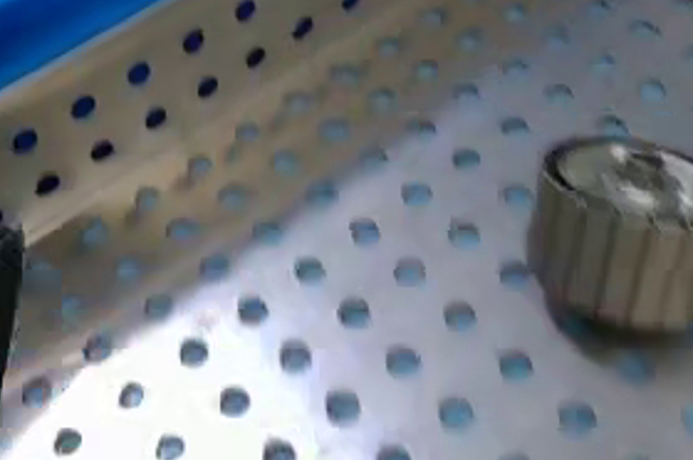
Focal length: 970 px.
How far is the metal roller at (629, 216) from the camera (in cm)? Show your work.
Physical size: about 3.3 cm
Endpoints: (597, 319), (652, 145)
Apparent size = sqrt((652 - 597)^2 + (319 - 145)^2) = 182 px
Distance = focal length * physical size / apparent size = 970 * 3.3 / 182 = 17.6 cm
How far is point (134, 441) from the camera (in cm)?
18.1
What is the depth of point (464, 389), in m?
0.175
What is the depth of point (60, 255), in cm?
21.7
